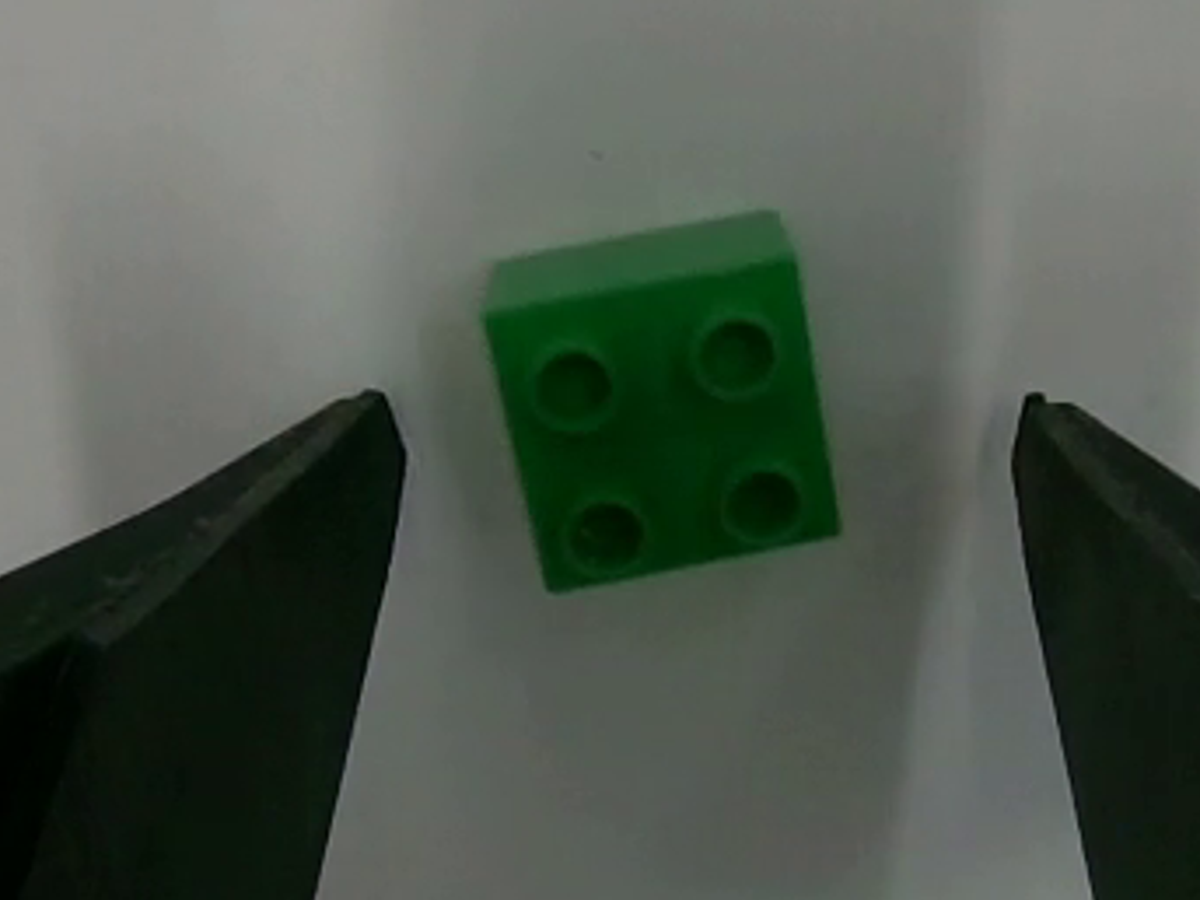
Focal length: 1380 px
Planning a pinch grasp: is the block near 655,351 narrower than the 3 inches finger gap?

Yes.

